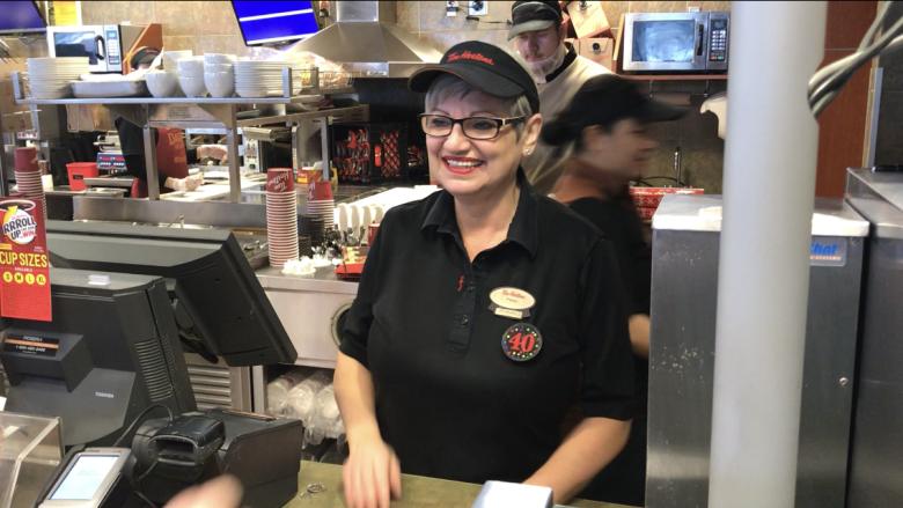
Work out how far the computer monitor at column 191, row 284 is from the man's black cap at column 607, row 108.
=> 0.865 m
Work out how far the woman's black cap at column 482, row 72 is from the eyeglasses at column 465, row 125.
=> 0.078 m
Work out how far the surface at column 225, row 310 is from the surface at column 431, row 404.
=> 0.316 m
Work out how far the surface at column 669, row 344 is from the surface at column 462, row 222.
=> 0.487 m
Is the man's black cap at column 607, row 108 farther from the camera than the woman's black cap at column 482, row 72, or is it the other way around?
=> the man's black cap
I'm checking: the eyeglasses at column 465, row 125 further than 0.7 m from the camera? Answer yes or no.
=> yes
